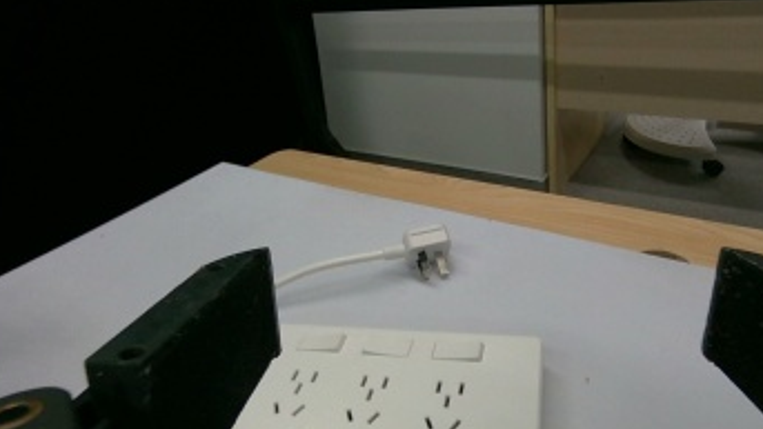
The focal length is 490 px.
Check whether the width of the plug at <425, 241> is under 0.9 inches. Answer: Nope
Please identify which of the plug at <425, 241> and the power strip at <399, 407> is nearest the camera. Tell me briefly. Answer: It looks like the power strip is nearer.
